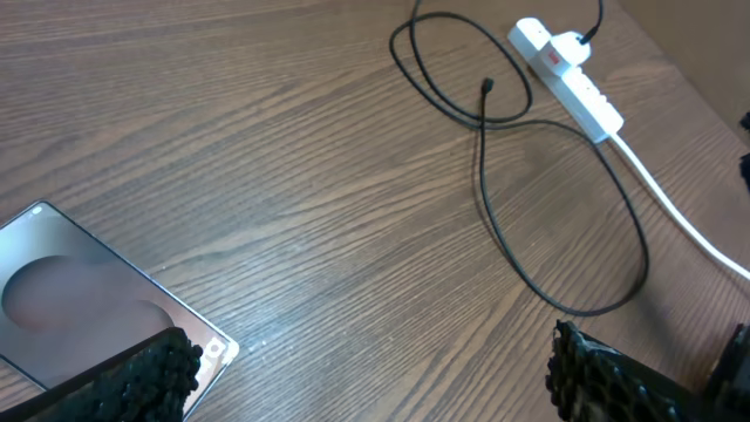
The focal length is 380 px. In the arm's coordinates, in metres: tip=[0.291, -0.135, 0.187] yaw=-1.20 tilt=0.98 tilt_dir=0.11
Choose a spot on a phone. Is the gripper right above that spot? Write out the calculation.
Phone: pixel (84, 305)
Going straight down, the gripper lands at: (267, 383)
Gap right in the picture ≈ -0.118 m
Gap up in the picture ≈ 0.041 m
Picture right, in the arm's axes = (cos(yaw), sin(yaw)) = (cos(-1.20), sin(-1.20)) = (0.362, -0.932)
Picture up, in the arm's axes = (-sin(yaw), cos(yaw)) = (0.932, 0.362)
Move = gap right · picture right + gap up · picture up = -0.118 · (0.362, -0.932) + 0.041 · (0.932, 0.362) = (-0.005, 0.125) m
Goal = tip + move = (0.291, -0.135) + (-0.005, 0.125) = (0.286, -0.010) m
Distance to move = √((-0.005)² + 0.125²) = 0.125 m
Lined up (within 0.02 m)? 0.125 ≥ 0.02, so no
